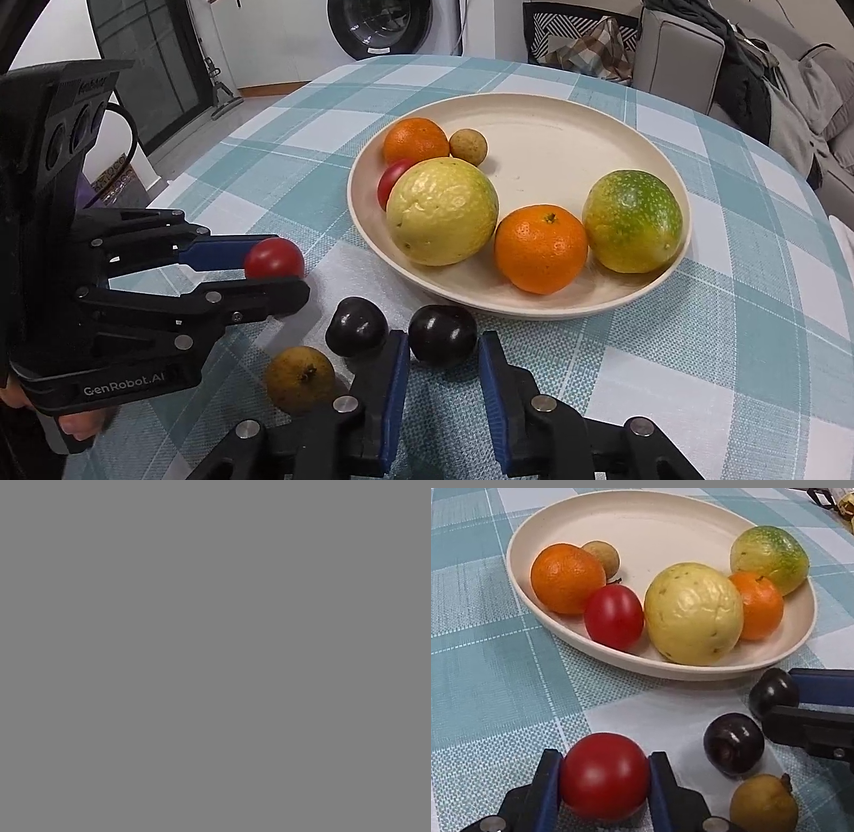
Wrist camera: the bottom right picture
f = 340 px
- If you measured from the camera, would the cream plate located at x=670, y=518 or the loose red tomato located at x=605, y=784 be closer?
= loose red tomato
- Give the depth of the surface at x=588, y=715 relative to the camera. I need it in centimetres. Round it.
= 15
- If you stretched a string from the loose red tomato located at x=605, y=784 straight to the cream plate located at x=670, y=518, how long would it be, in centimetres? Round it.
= 23
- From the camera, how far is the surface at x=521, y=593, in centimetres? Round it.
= 16
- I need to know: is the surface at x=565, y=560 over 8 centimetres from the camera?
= yes
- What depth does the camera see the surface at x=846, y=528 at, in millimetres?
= 666
